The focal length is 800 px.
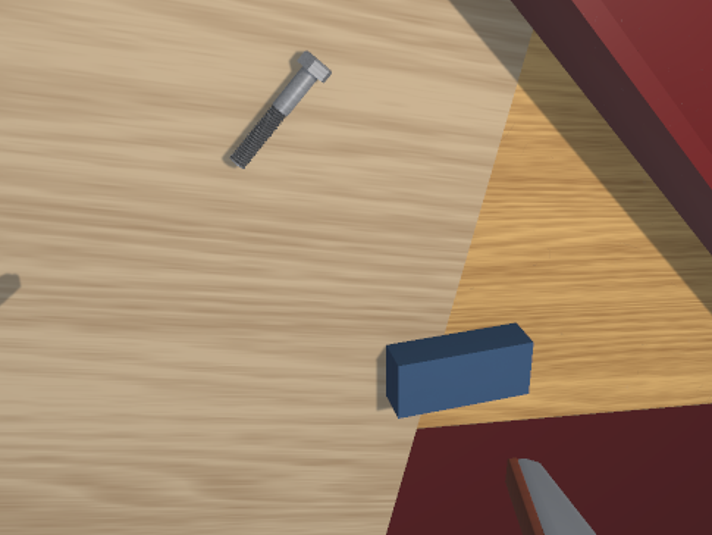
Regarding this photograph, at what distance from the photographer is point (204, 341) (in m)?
0.361

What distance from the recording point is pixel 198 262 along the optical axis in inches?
13.48

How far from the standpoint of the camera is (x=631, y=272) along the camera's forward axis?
1.353ft

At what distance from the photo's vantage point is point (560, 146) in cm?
36.7

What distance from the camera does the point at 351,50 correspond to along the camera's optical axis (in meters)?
0.319

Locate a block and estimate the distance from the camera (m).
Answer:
(458,369), 0.385 m

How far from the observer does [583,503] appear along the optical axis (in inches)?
61.98

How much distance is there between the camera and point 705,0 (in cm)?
35.0

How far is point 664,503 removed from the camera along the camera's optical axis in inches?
64.58

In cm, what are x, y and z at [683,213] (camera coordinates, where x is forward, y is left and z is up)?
(39.5, -15.7, 2.6)

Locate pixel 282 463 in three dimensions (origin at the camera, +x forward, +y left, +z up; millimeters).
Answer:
(405, 37, -98)

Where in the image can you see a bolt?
(281, 108)
